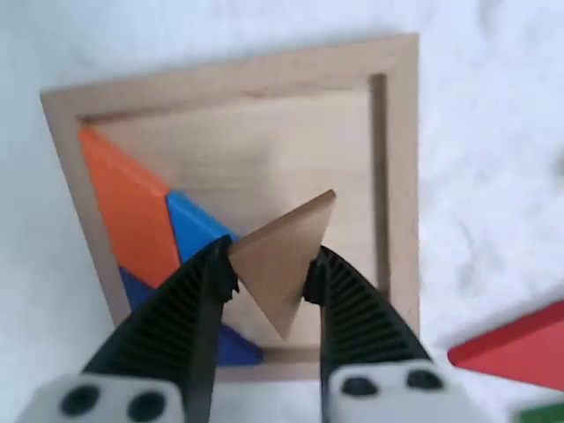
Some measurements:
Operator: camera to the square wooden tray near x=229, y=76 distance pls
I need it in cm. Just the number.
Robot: 13.5
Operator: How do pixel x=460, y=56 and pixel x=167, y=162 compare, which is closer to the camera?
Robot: pixel x=460, y=56
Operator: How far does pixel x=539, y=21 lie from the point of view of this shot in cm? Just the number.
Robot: 12.6
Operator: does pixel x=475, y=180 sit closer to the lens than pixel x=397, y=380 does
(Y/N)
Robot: N.
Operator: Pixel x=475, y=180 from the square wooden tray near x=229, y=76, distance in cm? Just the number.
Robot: 9.3
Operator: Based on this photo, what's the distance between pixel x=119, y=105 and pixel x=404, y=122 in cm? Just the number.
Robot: 9.9
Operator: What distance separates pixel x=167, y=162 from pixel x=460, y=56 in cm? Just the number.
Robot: 11.0
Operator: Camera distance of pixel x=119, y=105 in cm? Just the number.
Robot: 14.1
